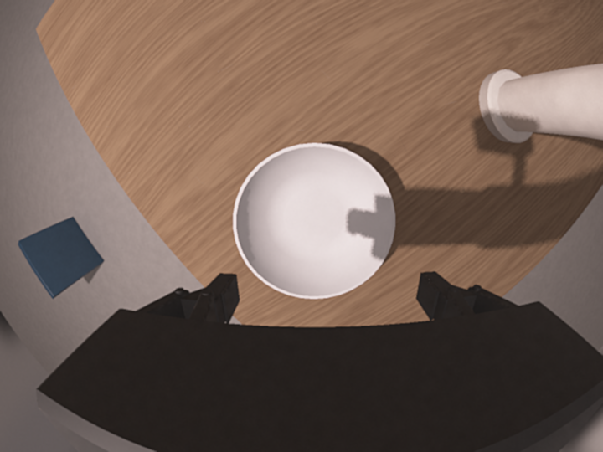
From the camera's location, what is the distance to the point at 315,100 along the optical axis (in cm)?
24.1

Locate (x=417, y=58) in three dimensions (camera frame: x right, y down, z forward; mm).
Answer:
(125, -181, 220)

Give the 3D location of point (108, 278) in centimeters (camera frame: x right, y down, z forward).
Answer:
(-128.8, 34.9, 137.7)

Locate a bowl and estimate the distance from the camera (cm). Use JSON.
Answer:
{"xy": [314, 221], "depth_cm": 27.4}

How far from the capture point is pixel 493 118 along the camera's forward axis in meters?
0.216

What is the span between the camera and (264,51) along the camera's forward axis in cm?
22.5

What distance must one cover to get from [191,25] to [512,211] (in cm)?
45.7

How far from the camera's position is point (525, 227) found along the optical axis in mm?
271

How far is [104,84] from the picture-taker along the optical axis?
0.231m

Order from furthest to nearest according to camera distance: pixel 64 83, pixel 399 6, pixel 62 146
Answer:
1. pixel 62 146
2. pixel 64 83
3. pixel 399 6

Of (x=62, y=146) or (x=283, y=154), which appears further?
(x=62, y=146)

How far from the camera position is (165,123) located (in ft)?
0.818

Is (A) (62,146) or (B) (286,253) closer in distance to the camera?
(B) (286,253)

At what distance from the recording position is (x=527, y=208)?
26.3 cm

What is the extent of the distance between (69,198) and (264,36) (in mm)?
1785

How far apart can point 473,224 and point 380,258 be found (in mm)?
141

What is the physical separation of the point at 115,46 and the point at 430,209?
17.51 inches

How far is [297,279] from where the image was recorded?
274mm
